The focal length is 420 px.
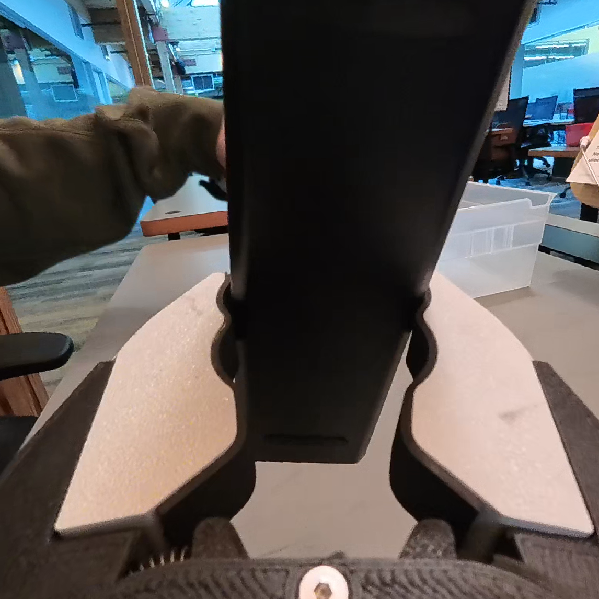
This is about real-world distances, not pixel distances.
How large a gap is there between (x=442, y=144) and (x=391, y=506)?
0.193 meters

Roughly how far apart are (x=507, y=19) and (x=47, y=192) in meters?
0.402

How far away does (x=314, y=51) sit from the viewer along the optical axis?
0.070m

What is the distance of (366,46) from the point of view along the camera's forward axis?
0.069 metres

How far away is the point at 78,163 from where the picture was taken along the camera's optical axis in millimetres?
381

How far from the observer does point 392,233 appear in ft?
0.302

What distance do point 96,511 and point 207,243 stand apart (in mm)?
770

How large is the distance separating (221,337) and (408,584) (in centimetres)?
6.3

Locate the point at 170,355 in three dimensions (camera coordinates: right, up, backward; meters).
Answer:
(-0.028, -0.012, -0.094)

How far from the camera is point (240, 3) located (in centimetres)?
6.6

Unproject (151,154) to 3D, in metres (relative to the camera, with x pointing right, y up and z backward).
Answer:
(-0.133, 0.133, -0.392)

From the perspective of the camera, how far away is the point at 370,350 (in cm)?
11.5

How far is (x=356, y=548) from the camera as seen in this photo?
195 millimetres

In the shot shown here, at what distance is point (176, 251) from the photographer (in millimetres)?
780

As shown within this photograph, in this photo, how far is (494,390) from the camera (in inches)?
3.20

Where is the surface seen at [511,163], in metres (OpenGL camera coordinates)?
(1.923, 1.234, -3.690)
